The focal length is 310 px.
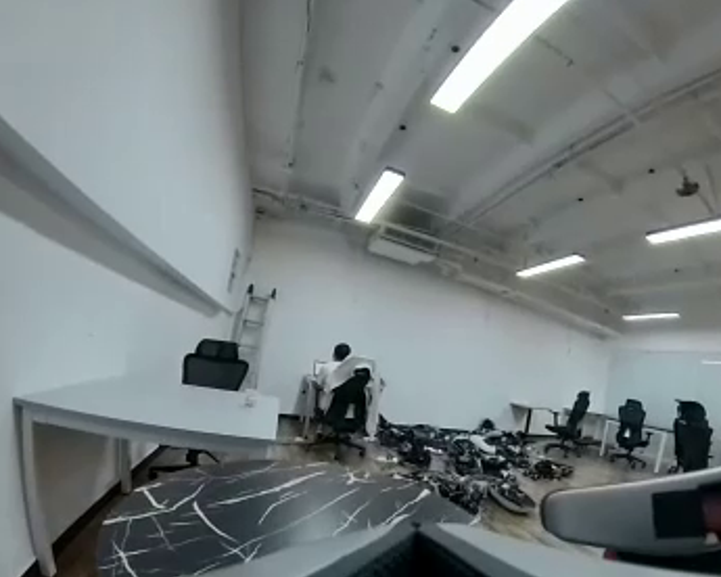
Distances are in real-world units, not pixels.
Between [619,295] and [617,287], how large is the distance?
228mm

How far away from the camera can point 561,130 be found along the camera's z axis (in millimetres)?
2595

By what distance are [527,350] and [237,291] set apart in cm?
523.2

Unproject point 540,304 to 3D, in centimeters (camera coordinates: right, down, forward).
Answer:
(338.2, 17.3, 542.4)

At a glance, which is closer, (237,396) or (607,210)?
(237,396)

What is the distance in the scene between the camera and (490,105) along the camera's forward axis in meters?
2.642

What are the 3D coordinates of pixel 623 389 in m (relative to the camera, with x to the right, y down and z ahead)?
(5.244, 1.780, 4.731)

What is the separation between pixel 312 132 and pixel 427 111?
47.54 inches

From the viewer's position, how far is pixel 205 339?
8.153 feet

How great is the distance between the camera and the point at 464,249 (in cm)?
470.2

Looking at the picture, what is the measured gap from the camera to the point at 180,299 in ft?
8.824

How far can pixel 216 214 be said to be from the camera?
9.492ft

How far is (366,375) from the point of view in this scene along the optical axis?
2.980m

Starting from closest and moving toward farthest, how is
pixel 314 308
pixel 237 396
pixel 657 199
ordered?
pixel 237 396 → pixel 657 199 → pixel 314 308

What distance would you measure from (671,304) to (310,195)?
275.38 inches

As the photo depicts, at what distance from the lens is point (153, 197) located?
62.10 inches

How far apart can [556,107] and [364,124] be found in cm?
177.9

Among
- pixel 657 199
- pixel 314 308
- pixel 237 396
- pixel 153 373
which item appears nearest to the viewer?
pixel 237 396

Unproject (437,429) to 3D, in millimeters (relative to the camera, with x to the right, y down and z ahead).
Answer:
(1265, 2336, 4773)

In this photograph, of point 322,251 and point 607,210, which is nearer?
point 607,210

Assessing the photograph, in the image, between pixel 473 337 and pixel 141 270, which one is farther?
pixel 473 337

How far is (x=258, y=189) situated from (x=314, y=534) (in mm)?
4357

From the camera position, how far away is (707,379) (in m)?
3.377
